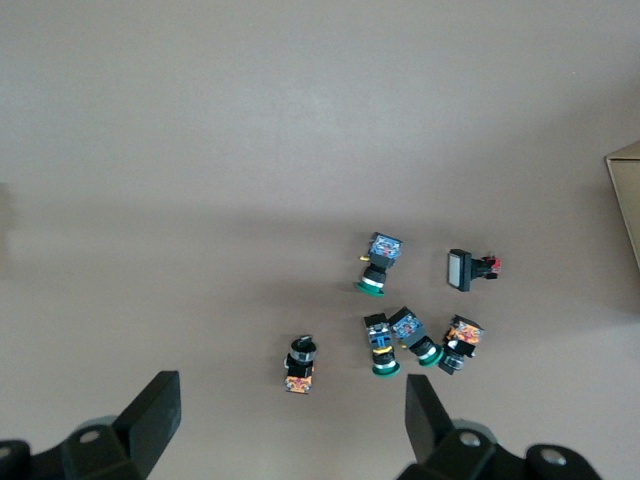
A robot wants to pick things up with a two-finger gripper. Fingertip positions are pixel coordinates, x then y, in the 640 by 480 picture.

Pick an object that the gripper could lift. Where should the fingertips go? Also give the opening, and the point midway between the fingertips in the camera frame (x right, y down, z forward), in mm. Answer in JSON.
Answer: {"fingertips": [[278, 357], [320, 363]], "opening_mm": 58, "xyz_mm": [-32, 166, 538]}

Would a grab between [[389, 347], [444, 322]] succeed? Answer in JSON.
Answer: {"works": false, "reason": "too_narrow"}

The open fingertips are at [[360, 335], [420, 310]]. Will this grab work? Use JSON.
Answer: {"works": true}

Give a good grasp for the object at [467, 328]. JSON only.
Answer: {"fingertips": [[413, 362], [420, 306]]}

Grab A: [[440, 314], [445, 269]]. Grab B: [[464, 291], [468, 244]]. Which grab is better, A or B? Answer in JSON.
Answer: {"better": "B", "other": "slips"}

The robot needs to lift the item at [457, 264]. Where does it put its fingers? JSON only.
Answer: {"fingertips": [[460, 295], [468, 241]]}

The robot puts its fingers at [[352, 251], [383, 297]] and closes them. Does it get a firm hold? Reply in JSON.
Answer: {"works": true}

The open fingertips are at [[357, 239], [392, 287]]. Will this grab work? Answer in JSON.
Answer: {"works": true}

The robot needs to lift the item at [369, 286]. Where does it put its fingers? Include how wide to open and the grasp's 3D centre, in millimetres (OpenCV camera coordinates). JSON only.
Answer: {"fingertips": [[353, 253], [396, 269]], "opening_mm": 61, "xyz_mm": [69, 26, 510]}

